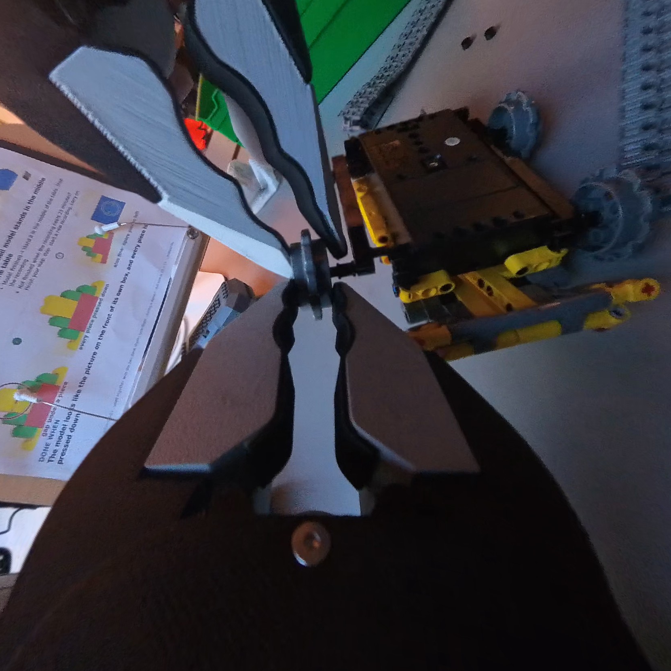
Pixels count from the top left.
whether the point at column 273, row 354 is farther from the viewer than the point at column 507, row 469
Write 1 for yes and 0 for no. -> 1
From the camera's point of view, is the point at column 303, row 664 or the point at column 621, row 351 farther away? -> the point at column 621, row 351
I need to know: is the point at column 248, row 559 over 5 inches from the camera? Write 1 for yes and 0 for no. -> 0
How far off is the point at column 634, row 492 from whoever took this picture in inches? -> 5.2 inches
At what distance from the camera does the point at column 276, row 574 appear in inches? -> 1.9 inches
If I drew a straight line from the point at column 273, row 354 to the point at column 276, row 574, how long would it be in inches? -> 2.1 inches
